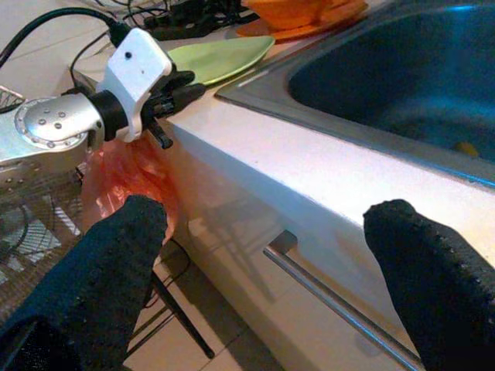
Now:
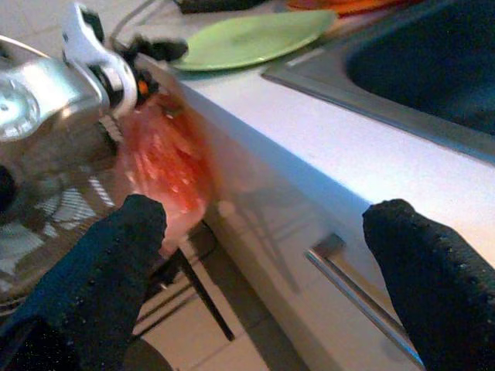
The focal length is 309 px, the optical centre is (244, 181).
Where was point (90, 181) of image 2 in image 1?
[54, 211]
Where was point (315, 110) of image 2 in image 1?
[267, 125]
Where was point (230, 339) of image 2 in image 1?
[211, 357]
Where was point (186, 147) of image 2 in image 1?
[152, 168]
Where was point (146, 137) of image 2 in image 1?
[110, 160]
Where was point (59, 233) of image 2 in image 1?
[24, 265]
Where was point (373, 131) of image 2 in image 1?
[317, 140]
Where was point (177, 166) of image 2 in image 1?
[143, 187]
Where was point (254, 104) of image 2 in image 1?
[211, 123]
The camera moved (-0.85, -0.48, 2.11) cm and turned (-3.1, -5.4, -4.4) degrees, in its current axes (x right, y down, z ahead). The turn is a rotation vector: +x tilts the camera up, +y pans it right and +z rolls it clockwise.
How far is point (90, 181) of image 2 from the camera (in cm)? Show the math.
Same point in image 1: (54, 211)
Lens distortion: small
Without the rotation = (54, 211) rotated by (3.1, 5.4, 4.4) degrees = (91, 180)
Shift in x = 91 − 90 = 1 px, too small to triangulate
Estimated depth ≈ 60.9 cm
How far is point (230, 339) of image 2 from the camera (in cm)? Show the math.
Same point in image 1: (211, 357)
Lens distortion: small
Without the rotation = (211, 357) rotated by (3.1, 5.4, 4.4) degrees = (228, 333)
Shift in y = 333 − 339 = -6 px, too small to triangulate
Estimated depth ≈ 85.3 cm
